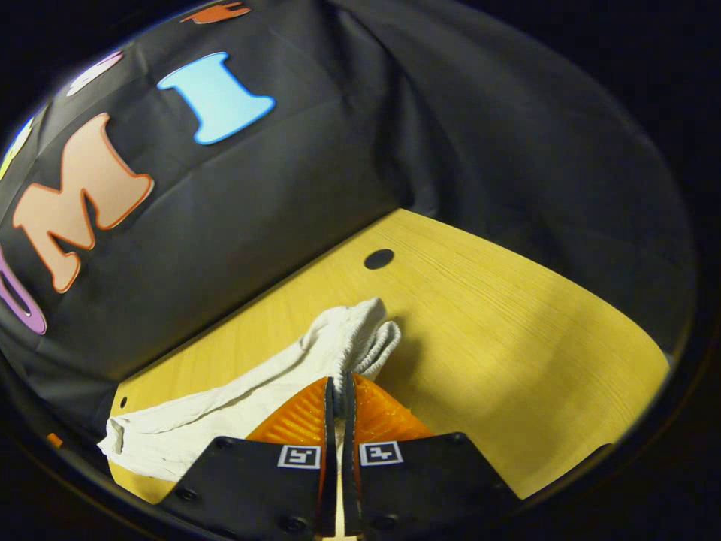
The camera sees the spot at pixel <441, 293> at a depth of 0.300m.
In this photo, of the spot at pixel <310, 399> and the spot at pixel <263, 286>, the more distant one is the spot at pixel <263, 286>.
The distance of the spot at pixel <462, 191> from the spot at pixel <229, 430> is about 0.770m.
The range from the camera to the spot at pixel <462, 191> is 0.600m.
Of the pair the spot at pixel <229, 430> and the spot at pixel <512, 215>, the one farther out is the spot at pixel <512, 215>.
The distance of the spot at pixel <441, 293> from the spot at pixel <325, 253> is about 0.297m.
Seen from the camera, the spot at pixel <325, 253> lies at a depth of 0.523m.
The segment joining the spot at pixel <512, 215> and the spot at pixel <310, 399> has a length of 0.676m.
